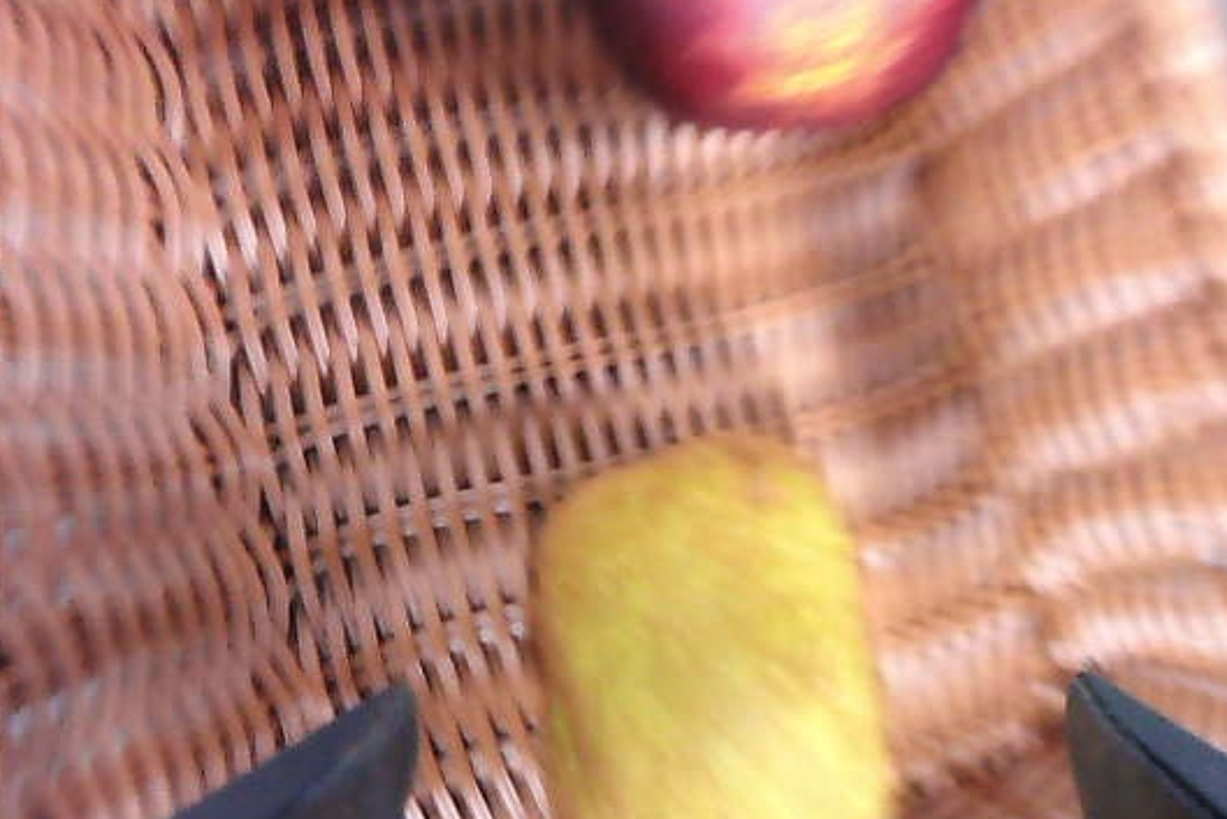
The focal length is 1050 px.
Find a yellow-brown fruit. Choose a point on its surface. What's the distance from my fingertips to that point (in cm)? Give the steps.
Where the fingertips would meet: at (754, 709), depth ~ 12.3 cm
Yellow-brown fruit: at (710, 676), depth ~ 14.1 cm
Ahead = object depth - fingertip depth = 14.1 - 12.3 = 1.8 cm
Right of the fingertips ~ -0.6 cm
Down from the fingertips ~ 0.0 cm
Straight-line distance = sqrt(ahead**2 + right**2 + down**2) = sqrt(1.8**2 + (-0.6)**2 + 0.0**2) = 1.9 cm
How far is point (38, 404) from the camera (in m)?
0.144
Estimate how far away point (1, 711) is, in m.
0.128
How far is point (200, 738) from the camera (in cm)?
15.6
